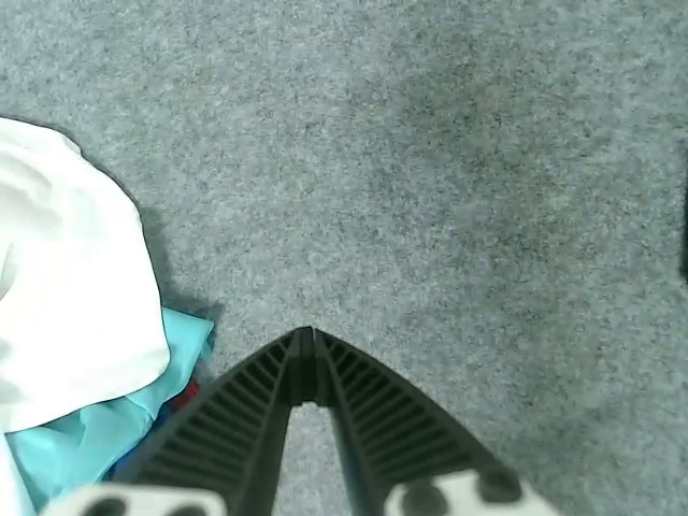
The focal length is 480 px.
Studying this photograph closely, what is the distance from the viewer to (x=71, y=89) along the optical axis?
0.965 feet

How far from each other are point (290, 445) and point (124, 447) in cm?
9.1

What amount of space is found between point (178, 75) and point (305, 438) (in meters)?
0.224

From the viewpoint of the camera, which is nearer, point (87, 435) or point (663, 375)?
point (87, 435)

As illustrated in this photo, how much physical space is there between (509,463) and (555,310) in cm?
8.8

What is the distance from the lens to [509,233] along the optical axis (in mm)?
267

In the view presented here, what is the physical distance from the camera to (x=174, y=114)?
11.34 inches

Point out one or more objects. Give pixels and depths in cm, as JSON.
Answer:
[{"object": "white shirt", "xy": [65, 291], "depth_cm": 26.3}]

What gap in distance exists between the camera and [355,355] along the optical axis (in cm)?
11.8

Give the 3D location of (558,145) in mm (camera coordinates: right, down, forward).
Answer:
(117, -62, 265)

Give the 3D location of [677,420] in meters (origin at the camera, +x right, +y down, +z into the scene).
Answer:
(0.179, 0.086, 0.258)

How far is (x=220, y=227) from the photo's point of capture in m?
0.285

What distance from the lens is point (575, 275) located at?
0.866ft

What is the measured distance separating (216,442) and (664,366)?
259 millimetres

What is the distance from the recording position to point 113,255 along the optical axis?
0.269 m

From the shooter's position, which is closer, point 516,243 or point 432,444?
point 432,444

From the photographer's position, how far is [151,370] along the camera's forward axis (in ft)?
0.833

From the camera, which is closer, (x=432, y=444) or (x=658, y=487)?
(x=432, y=444)
